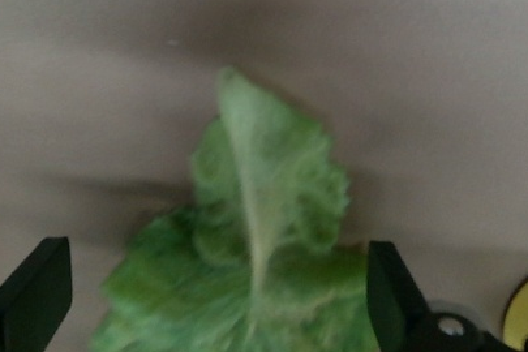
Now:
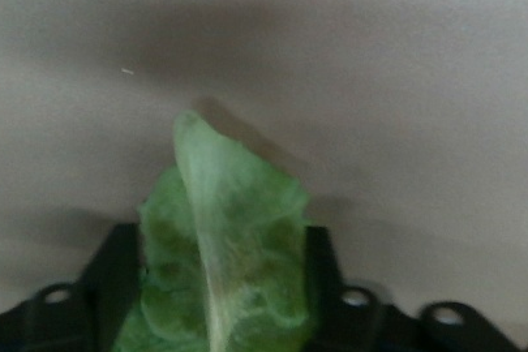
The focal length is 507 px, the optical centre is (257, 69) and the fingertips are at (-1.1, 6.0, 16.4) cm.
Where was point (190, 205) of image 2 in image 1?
[232, 148]
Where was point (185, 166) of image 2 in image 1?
[226, 114]
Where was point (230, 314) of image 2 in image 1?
[268, 241]
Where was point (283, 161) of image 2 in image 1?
[309, 115]
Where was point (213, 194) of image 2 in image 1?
[250, 137]
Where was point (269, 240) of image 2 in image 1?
[298, 176]
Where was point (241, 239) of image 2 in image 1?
[275, 176]
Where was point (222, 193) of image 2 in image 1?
[258, 136]
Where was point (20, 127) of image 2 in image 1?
[81, 97]
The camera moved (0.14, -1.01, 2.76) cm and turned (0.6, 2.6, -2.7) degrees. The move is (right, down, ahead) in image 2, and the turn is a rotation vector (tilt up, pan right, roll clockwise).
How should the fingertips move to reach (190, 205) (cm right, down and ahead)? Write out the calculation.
Match in image 1: (232, 148)
Lens distortion: small
Without the rotation = (232, 148) rotated by (-0.6, -2.6, 2.7) degrees = (205, 152)
Disparity in y = 152 - 205 = -53 px
Pixels from centre = 152 - 69 = 83 px
Depth = (focal length × move down - pixels from centre × move ahead) / disparity = (507 × (-1.01) - 83 × 2.76) / (-53) = (-512.07 - 229.08) / (-53) = -741.15 / (-53) = 14.0 cm
Right of the camera = (x - centre x) × depth / focal length = (190 - 257) × 14.0 / 507 = -1.9 cm
Down from the camera = (y - centre y) × depth / focal length = (205 - 69) × 14.0 / 507 = 3.8 cm
Offset = (right, down, depth) - fingertips = (-1.9, 3.8, 14.0) - (-1.1, 6.0, 16.4) = (-0.8, -2.2, -2.4) cm
Between the fingers? no
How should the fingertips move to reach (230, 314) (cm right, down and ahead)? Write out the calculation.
Match in image 1: (268, 241)
Lens distortion: small
Without the rotation = (268, 241) rotated by (-0.6, -2.6, 2.7) degrees = (237, 247)
Disparity in y = 247 - 314 = -67 px
Pixels from centre = 247 - 69 = 178 px
Depth = (focal length × move down - pixels from centre × move ahead) / disparity = (507 × (-1.01) - 178 × 2.76) / (-67) = (-512.07 - 491.28) / (-67) = -1003.35 / (-67) = 15.0 cm
Right of the camera = (x - centre x) × depth / focal length = (230 - 257) × 15.0 / 507 = -0.8 cm
Down from the camera = (y - centre y) × depth / focal length = (314 - 69) × 15.0 / 507 = 7.2 cm
Offset = (right, down, depth) - fingertips = (-0.8, 7.2, 15.0) - (-1.1, 6.0, 16.4) = (0.3, 1.2, -1.4) cm
Between the fingers? maybe
